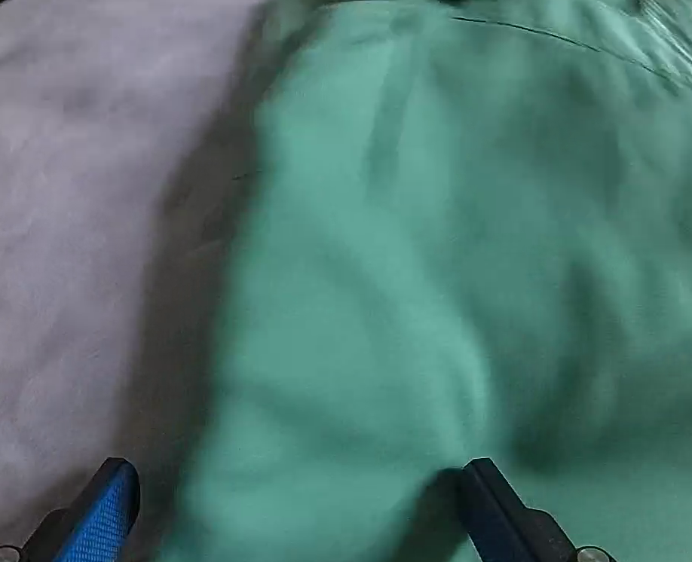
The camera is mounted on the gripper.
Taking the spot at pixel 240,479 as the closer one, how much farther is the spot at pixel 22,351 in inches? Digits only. 1.1
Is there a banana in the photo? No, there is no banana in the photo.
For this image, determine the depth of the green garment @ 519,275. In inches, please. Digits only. 5.0
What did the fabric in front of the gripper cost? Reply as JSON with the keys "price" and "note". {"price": null, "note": "The photo can't show what the fabric cost."}
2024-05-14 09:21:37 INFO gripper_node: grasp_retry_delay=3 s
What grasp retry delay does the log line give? 3 s
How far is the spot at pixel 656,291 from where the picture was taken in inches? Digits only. 4.9
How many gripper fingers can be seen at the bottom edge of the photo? Two gripper fingers can be seen.
